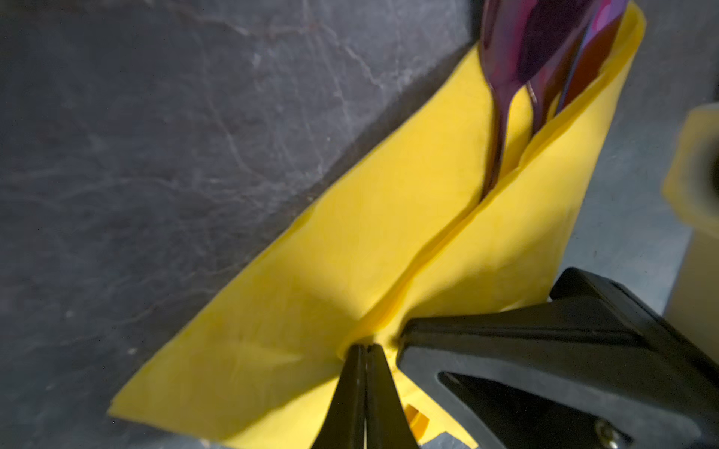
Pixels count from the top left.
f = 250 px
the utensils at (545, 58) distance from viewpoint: 8cm
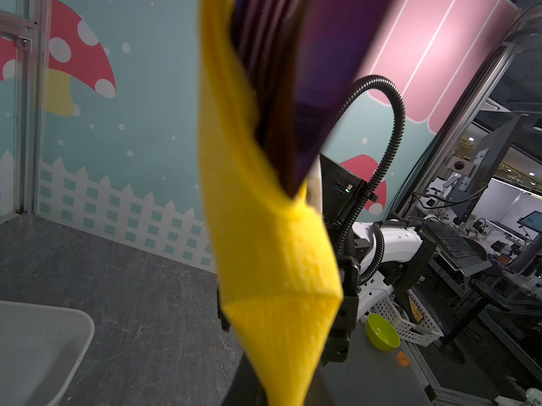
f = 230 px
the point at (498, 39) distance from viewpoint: 54cm
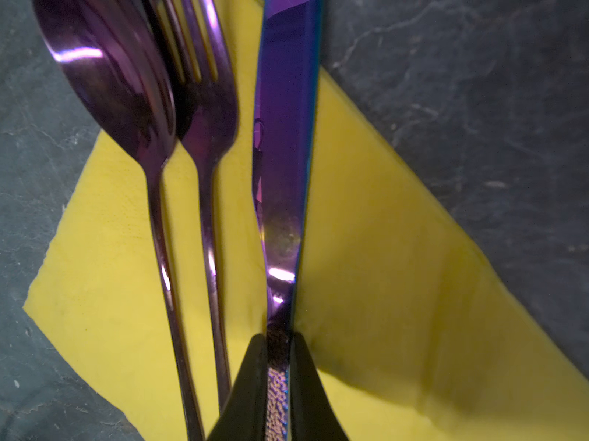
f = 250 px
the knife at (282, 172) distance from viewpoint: 7cm
